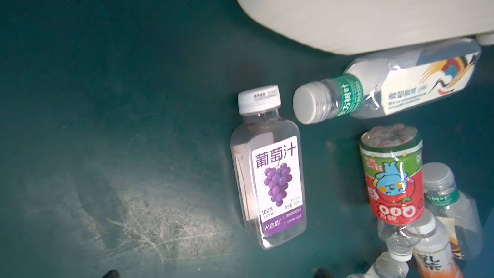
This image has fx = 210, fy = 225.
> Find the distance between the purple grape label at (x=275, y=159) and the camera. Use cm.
Approximately 20.5 cm.
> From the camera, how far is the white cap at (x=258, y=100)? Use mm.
Approximately 191 mm.
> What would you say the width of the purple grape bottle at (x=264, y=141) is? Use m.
Approximately 0.069 m.
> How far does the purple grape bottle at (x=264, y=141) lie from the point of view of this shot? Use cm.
Approximately 19.8 cm.
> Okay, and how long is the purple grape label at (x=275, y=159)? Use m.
Approximately 0.090 m.
